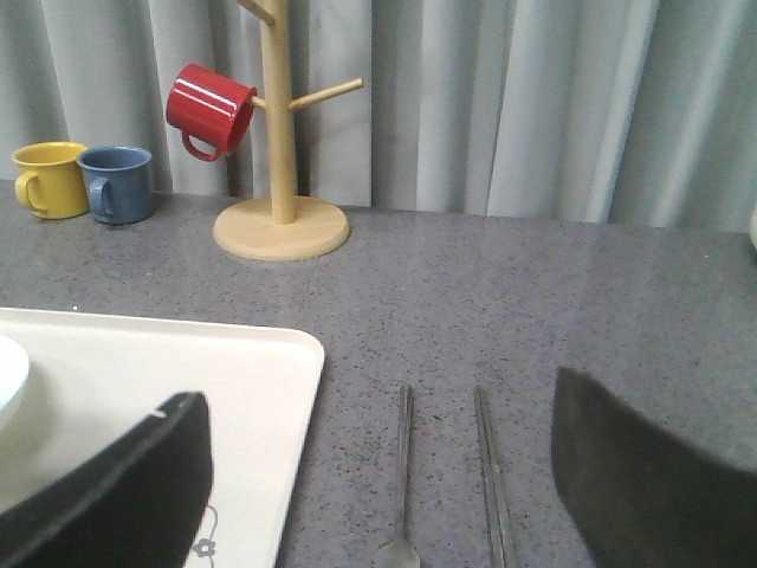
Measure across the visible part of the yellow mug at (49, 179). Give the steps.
Real span: about 9.2 cm
Edges: (48, 142), (51, 218)
Span in the image = sqrt((51 - 48)^2 + (218 - 142)^2) = 76 px
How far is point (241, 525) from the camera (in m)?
0.33
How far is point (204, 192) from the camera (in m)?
0.73
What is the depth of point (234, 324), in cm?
47.2
